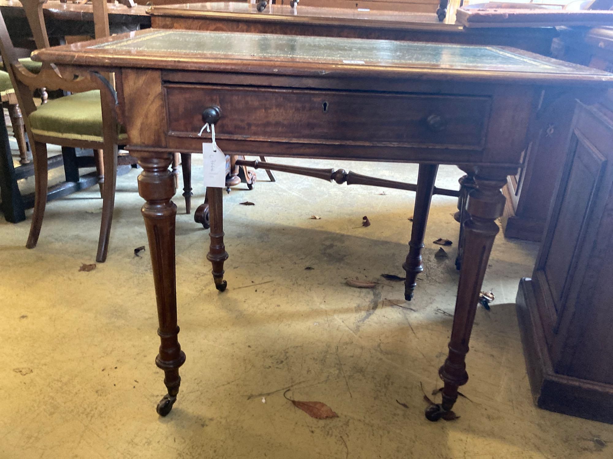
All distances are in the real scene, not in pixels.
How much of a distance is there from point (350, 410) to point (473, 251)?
22.2 inches

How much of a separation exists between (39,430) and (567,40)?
201 centimetres

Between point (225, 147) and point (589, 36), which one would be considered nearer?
point (225, 147)

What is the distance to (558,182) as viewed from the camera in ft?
5.20

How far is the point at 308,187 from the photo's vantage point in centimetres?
301

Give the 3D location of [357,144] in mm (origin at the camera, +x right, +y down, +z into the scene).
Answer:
(110, -183, 993)

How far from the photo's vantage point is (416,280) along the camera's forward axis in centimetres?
197

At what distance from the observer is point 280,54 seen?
1.03 meters

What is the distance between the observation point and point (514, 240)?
7.80ft

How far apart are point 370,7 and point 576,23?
2981mm

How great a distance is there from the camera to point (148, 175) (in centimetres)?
103

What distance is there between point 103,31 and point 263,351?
1488 mm

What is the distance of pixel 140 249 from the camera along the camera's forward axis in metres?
2.10

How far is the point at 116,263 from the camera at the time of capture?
1.99 metres

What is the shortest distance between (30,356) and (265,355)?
728mm

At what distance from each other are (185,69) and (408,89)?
45cm

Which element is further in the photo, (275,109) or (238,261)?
(238,261)

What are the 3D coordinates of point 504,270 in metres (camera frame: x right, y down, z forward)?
(0.90, 0.19, 2.09)

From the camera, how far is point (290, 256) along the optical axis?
83.5 inches

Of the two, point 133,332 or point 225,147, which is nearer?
point 225,147

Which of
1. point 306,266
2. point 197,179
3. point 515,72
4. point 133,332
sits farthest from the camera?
point 197,179

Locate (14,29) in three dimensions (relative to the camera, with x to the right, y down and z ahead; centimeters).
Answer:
(-142, -97, 224)

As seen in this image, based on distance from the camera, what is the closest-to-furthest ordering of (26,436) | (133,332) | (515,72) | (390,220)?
(515,72), (26,436), (133,332), (390,220)
